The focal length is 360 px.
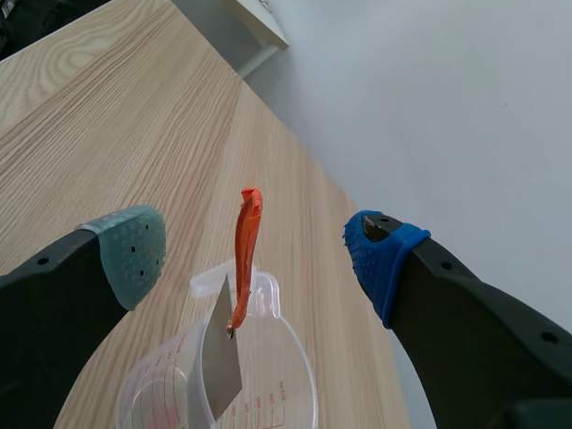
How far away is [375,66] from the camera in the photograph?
102.5cm

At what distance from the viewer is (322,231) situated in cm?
59.7

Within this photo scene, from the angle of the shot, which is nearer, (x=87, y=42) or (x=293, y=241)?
(x=87, y=42)

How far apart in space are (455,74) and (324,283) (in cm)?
73.4

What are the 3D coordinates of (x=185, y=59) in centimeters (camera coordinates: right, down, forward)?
(-14.1, -21.9, 51.1)

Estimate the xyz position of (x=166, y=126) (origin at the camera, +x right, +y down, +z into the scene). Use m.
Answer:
(-0.129, -0.095, 0.392)

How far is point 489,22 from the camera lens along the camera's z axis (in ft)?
2.891

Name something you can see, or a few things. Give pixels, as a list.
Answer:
- beaker (267, 400)
- plate (221, 359)

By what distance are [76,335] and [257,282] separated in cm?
16.2

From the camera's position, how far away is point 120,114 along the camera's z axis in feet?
1.120

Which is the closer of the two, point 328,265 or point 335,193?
point 328,265

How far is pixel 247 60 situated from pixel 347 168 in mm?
479

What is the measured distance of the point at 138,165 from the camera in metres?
0.327

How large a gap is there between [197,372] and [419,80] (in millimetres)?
1004

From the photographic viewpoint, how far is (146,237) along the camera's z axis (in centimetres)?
11.8

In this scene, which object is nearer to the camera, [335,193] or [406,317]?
[406,317]

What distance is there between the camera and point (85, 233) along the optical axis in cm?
9.7

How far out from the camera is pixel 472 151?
36.19 inches
